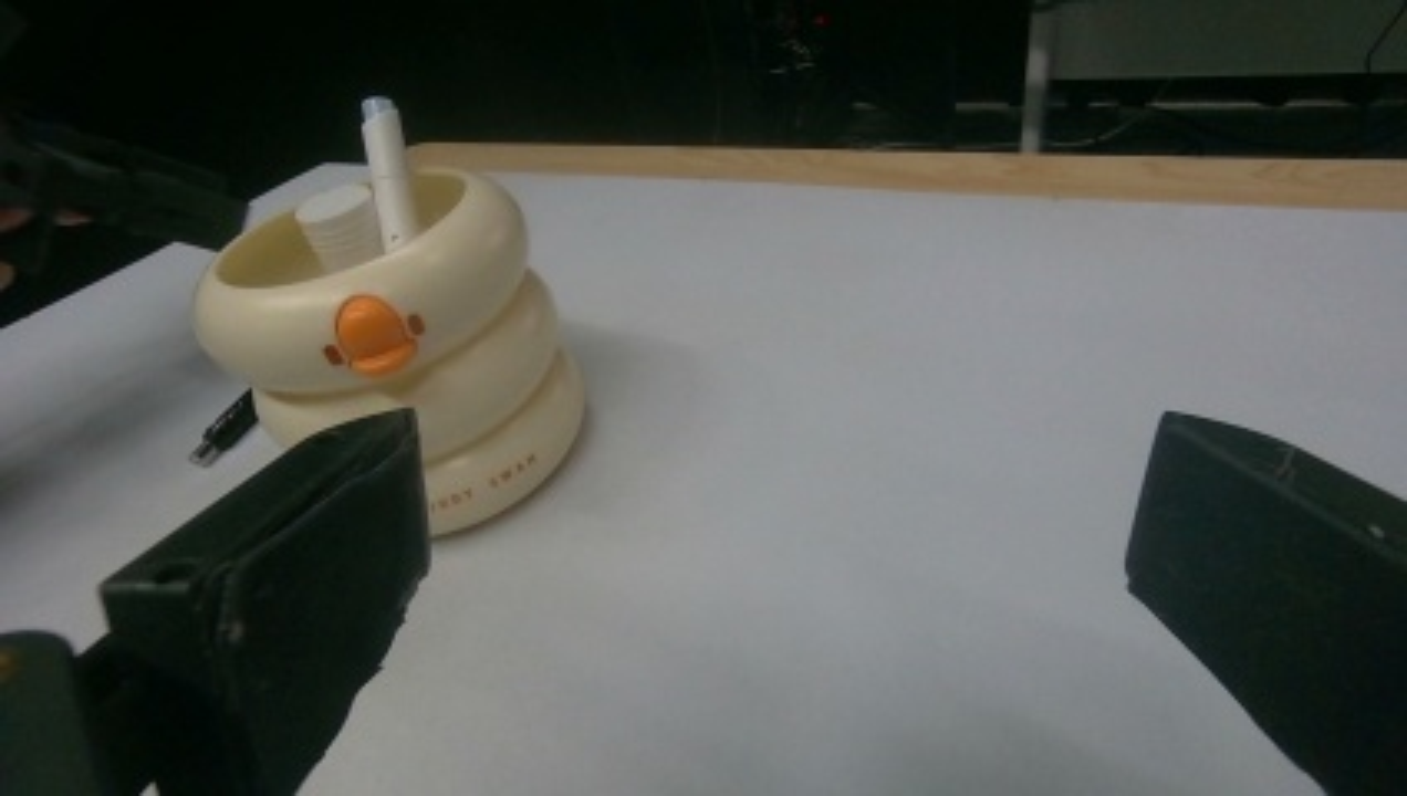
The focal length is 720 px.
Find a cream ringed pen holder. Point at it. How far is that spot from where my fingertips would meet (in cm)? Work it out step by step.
Where the fingertips would meet: at (759, 439), depth ≈ 11.2 cm
Cream ringed pen holder: at (416, 330), depth ≈ 19.7 cm
Forward = object depth - fingertip depth = 19.7 - 11.2 = 8.5 cm
Right of the fingertips ≈ -8.7 cm
Down from the fingertips ≈ -2.5 cm
Distance = sqrt(forward^2 + right^2 + down^2) = sqrt(8.5^2 + (-8.7)^2 + (-2.5)^2) = 12.4 cm
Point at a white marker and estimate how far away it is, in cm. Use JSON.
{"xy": [383, 140], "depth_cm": 22.1}
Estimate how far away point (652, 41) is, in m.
1.493
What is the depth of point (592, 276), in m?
0.376
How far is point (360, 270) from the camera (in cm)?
19.3
